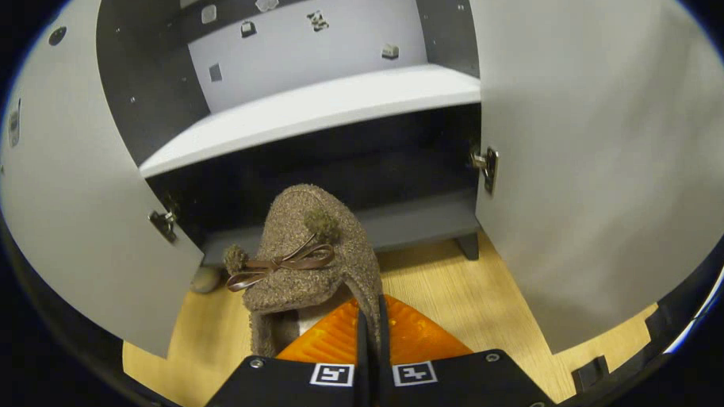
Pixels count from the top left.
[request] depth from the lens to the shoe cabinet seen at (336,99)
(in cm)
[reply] 28.5 centimetres
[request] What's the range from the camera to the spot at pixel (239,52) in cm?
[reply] 40.5 centimetres
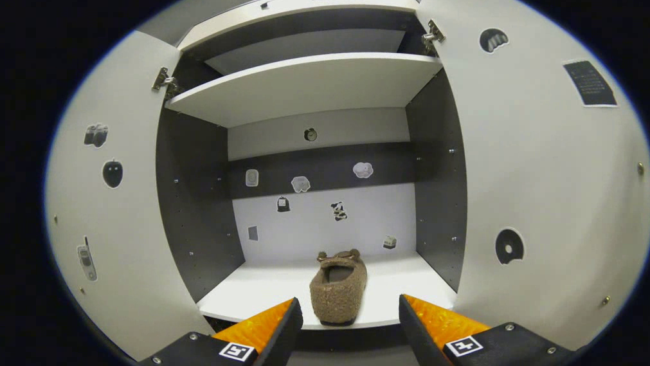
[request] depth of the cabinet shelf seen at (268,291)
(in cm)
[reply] 38.1 centimetres
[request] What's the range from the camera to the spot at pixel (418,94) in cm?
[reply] 40.0 centimetres
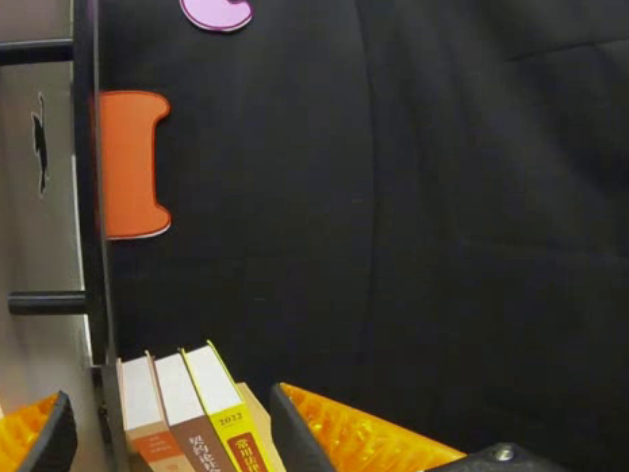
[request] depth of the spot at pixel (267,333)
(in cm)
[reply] 95.5 centimetres
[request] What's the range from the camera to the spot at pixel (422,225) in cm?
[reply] 99.5 centimetres
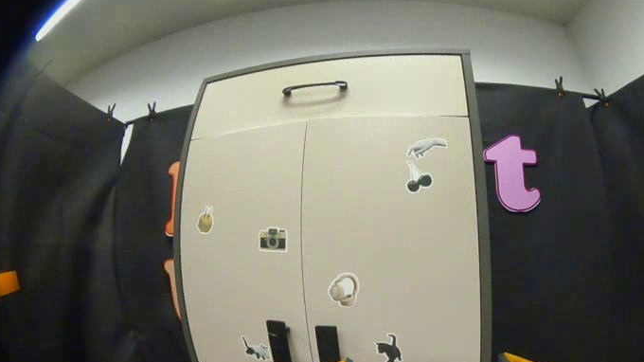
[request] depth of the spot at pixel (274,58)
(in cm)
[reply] 196.1 centimetres
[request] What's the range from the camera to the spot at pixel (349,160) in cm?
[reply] 44.0 centimetres
